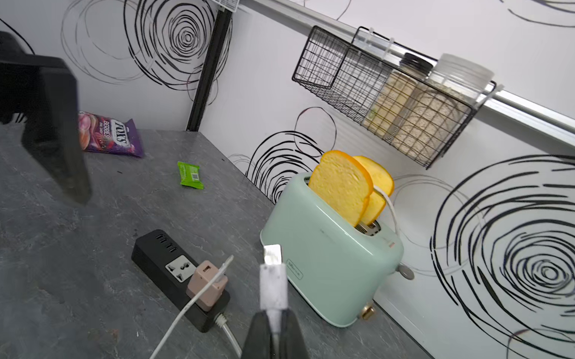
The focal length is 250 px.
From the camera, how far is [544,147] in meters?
0.417

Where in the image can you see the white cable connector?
(273, 279)

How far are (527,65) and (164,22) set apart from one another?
766 millimetres

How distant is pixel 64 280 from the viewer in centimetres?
30.1

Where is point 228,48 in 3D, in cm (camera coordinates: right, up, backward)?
(-18.3, 37.6, -77.1)

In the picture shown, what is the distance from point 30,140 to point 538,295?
26.95 inches

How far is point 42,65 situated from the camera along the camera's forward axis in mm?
150

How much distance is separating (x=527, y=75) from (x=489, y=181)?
6.39 inches

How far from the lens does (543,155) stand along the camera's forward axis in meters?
0.418

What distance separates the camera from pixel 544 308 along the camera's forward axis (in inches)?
17.29

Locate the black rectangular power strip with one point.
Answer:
[169,264]

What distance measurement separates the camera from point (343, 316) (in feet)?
1.376

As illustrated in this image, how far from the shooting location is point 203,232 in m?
0.476

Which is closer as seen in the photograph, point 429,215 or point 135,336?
point 135,336

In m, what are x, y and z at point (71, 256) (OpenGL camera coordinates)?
(-0.293, -0.098, -0.326)

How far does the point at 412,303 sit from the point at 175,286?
1.573ft

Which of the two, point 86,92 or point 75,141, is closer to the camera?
point 75,141

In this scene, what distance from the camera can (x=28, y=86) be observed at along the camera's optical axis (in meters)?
0.151

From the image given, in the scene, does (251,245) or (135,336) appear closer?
(135,336)
